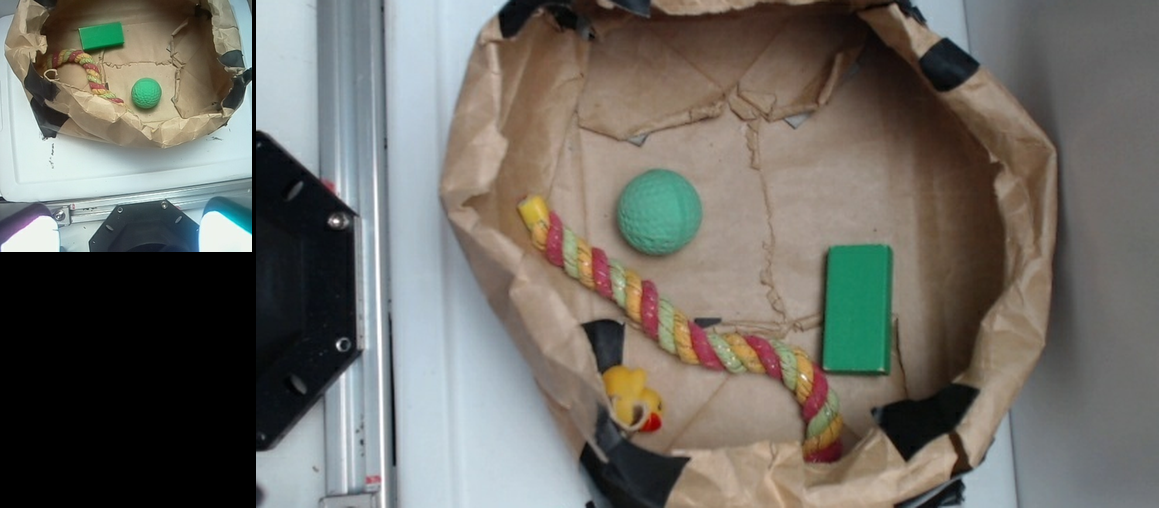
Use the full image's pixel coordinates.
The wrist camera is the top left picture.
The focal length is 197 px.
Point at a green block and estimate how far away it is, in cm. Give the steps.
Location: (100, 36)
Opposite edges: (80, 39), (123, 33)
Size in the image = sqrt((123 - 80)**2 + (39 - 33)**2) = 43 px
True size ~ 6.2 cm
Depth = focal length * true size / size in the image = 197 * 6.2 / 43 = 28.4 cm
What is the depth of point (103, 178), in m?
0.28
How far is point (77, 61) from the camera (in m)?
0.28
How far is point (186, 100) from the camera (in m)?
0.29
